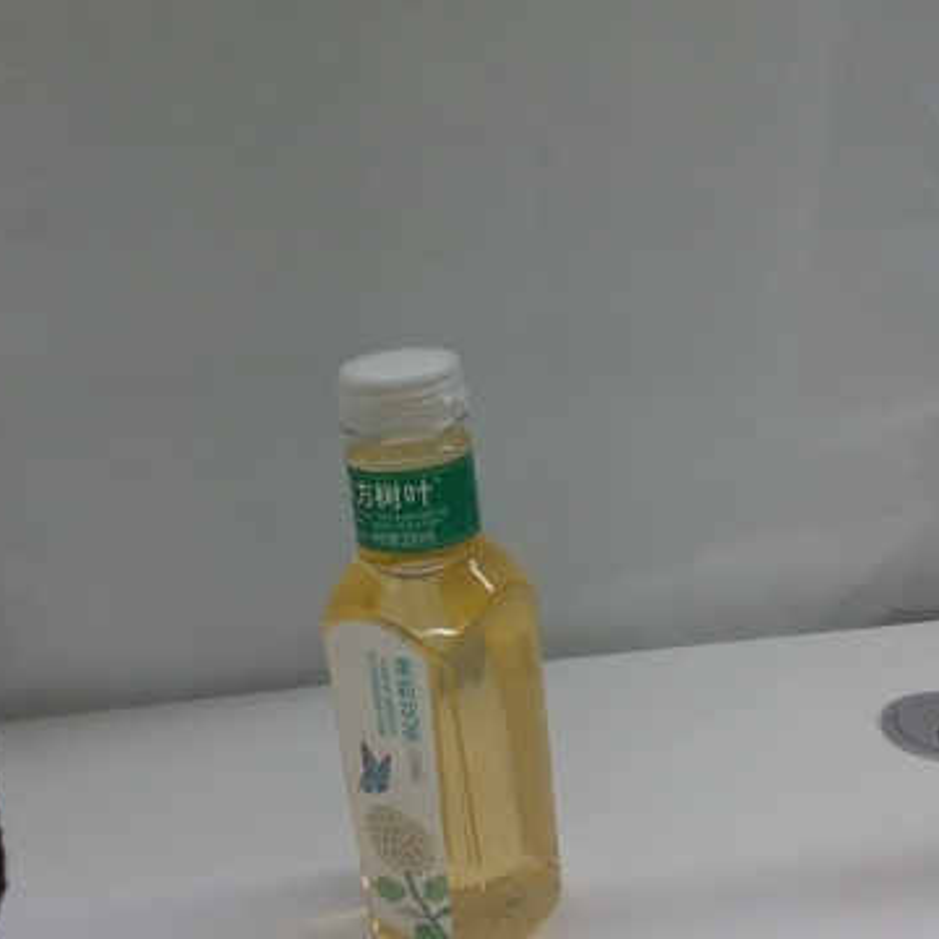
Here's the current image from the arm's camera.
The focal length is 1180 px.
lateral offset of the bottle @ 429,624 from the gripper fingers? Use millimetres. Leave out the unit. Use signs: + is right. -10
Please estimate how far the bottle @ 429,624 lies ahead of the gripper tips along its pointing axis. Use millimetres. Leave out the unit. 217
